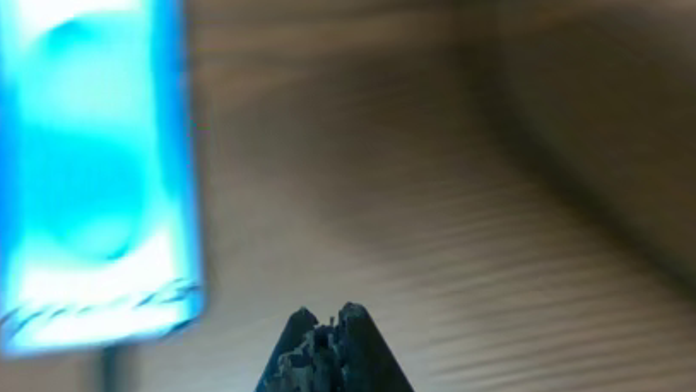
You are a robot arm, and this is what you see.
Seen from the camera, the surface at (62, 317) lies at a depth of 209 millimeters.
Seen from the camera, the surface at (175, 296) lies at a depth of 211 millimeters.
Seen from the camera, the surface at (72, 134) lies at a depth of 215 millimeters.
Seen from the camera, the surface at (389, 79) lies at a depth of 221 millimeters.
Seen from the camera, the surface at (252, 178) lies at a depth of 218 millimeters.
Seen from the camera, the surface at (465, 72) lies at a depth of 221 millimeters.
